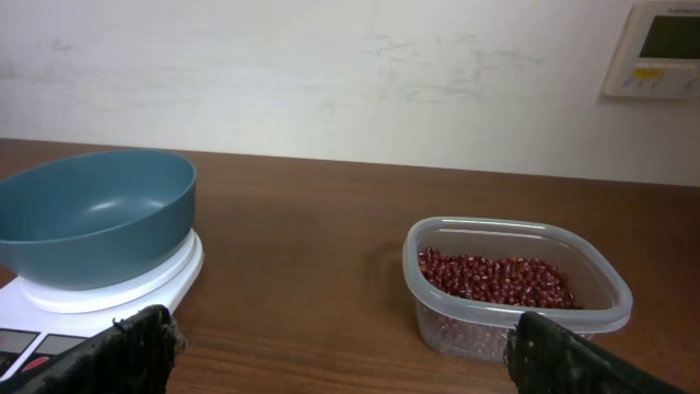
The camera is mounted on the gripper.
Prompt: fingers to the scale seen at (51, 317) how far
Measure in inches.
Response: 12.2 inches

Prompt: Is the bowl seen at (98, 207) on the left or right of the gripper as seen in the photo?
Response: left

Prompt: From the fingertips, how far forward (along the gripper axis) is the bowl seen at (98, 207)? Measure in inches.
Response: 10.3 inches

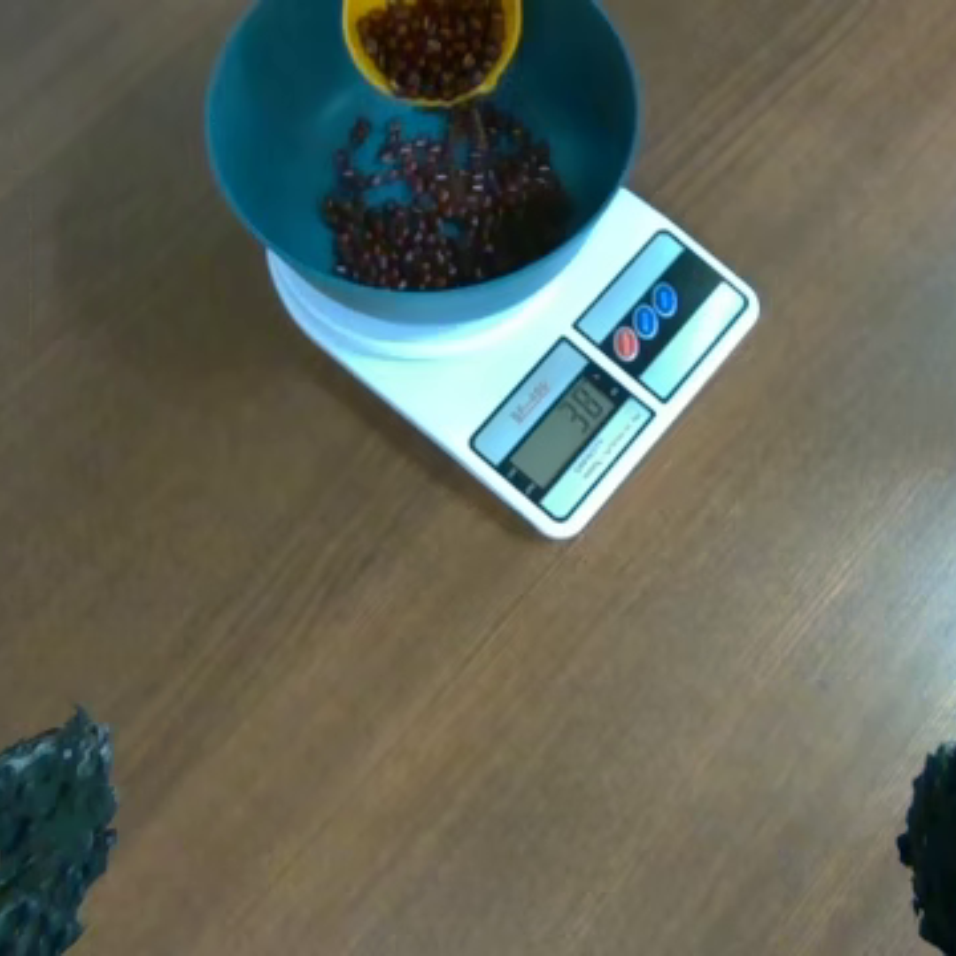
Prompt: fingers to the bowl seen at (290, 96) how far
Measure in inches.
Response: 14.1 inches

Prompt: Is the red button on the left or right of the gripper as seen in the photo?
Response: right

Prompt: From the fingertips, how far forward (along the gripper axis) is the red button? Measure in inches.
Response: 12.4 inches

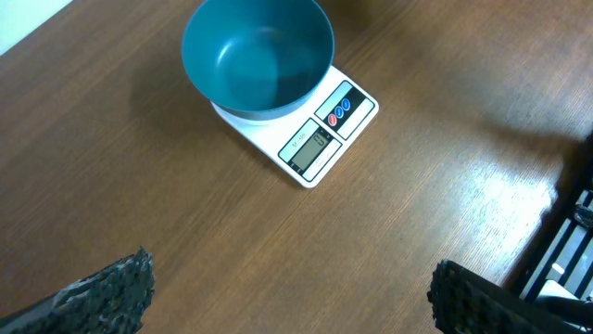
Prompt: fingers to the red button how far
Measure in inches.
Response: 12.6 inches

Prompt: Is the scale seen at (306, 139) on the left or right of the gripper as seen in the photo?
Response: right

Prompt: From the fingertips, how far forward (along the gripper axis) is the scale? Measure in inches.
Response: 11.6 inches

